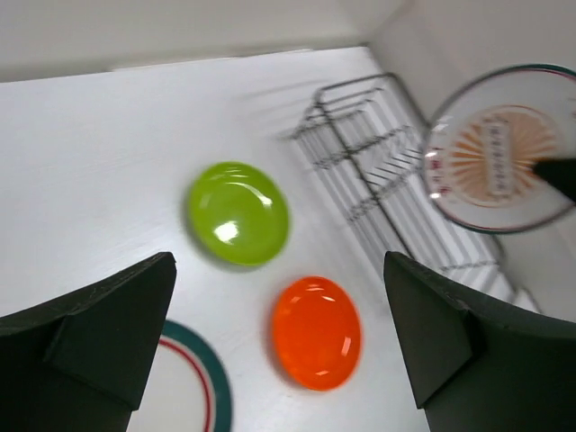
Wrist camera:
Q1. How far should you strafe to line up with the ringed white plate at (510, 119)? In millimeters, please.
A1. Right by 238 mm.

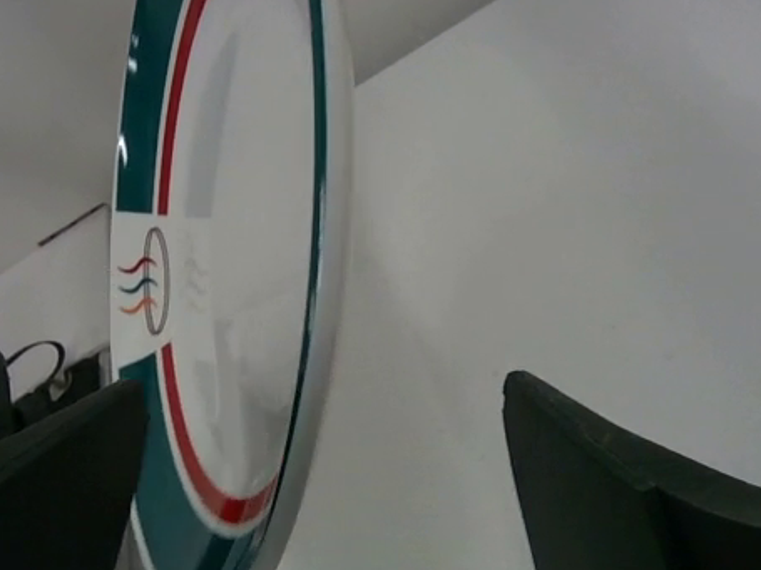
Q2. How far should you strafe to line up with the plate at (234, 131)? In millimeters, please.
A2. Left by 27 mm.

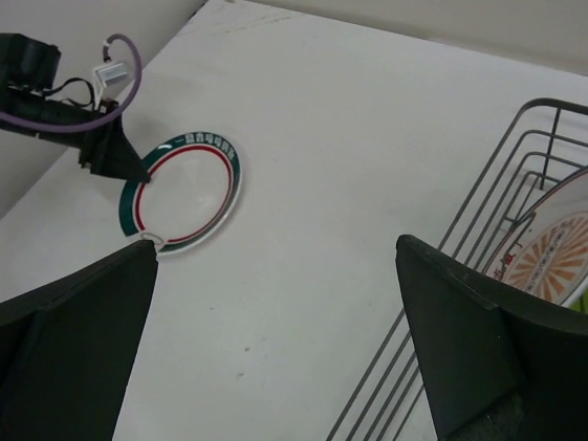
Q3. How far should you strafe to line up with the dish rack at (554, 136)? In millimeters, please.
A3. Right by 257 mm.

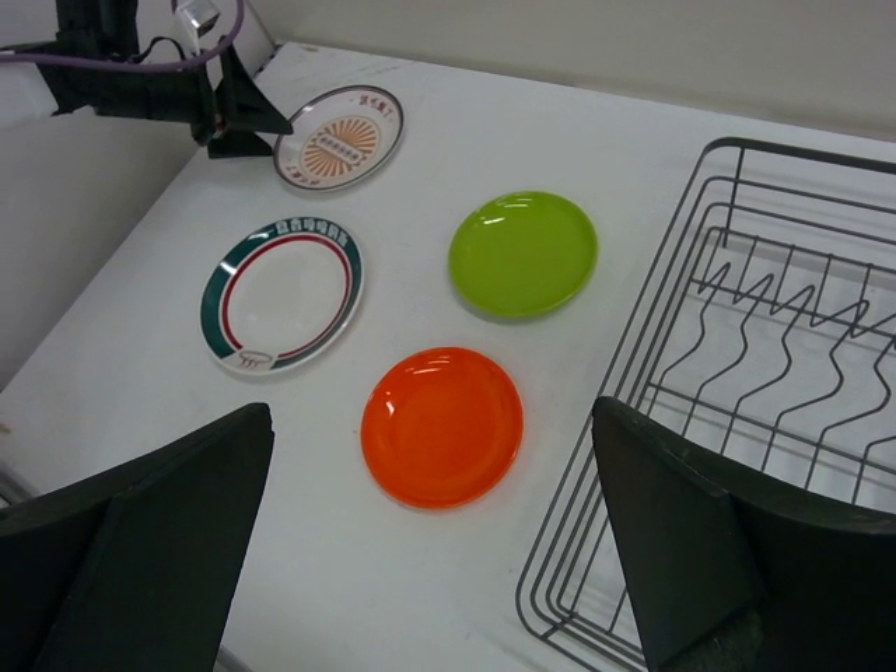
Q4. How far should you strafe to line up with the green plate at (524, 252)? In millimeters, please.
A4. Right by 83 mm.

